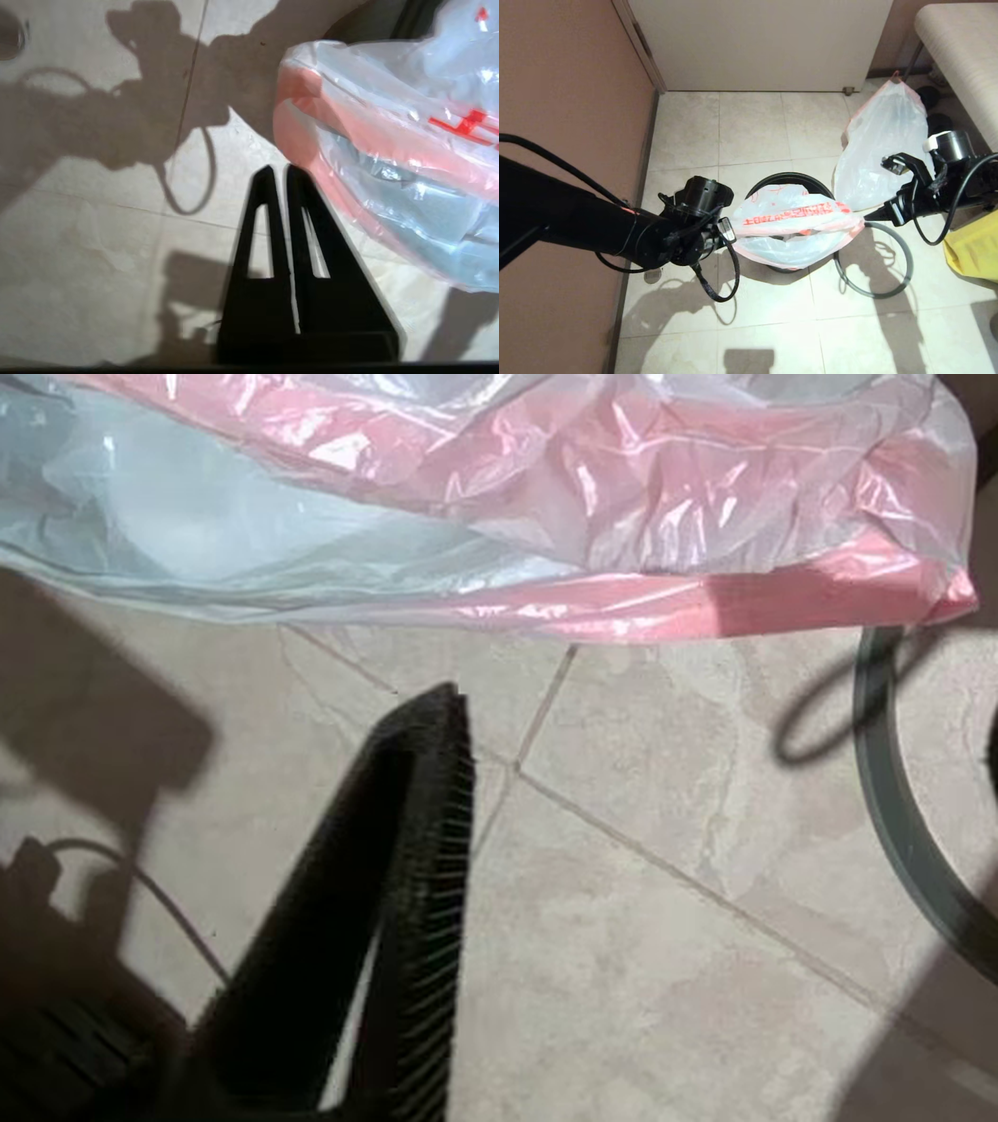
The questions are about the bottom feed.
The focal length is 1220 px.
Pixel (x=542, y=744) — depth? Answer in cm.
I'd estimate 51.8 centimetres.
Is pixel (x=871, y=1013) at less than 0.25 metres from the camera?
no
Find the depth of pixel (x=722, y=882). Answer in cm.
About 49.7 centimetres.
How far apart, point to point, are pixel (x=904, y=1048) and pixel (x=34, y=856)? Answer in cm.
Roughly 44.9 centimetres.
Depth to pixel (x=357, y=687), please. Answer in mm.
552 millimetres from the camera.
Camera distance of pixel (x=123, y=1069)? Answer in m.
I'd say 0.613 metres.
